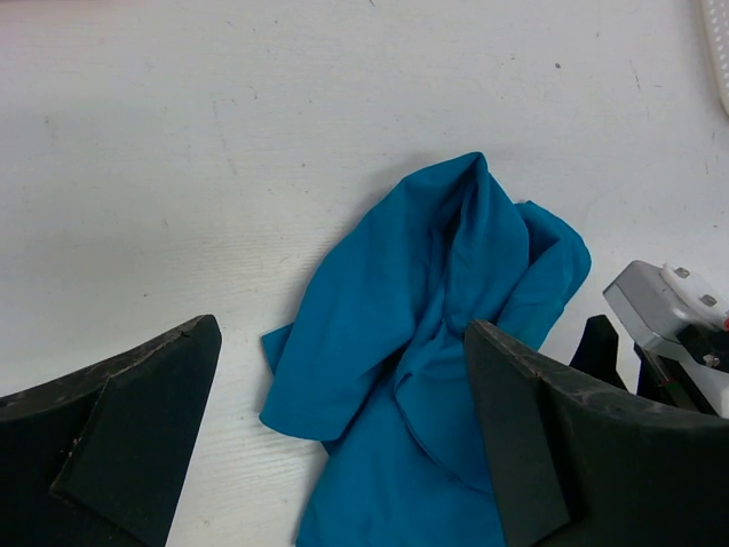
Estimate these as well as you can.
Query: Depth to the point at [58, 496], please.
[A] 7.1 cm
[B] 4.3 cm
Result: [A] 7.1 cm
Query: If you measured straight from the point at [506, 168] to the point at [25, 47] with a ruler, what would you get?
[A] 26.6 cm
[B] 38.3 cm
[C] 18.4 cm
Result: [B] 38.3 cm
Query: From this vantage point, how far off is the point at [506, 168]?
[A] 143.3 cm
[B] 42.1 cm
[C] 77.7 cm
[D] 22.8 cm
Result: [B] 42.1 cm
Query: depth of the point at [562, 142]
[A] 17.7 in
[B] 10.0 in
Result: [A] 17.7 in
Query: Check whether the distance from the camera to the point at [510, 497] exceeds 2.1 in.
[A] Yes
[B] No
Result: [A] Yes
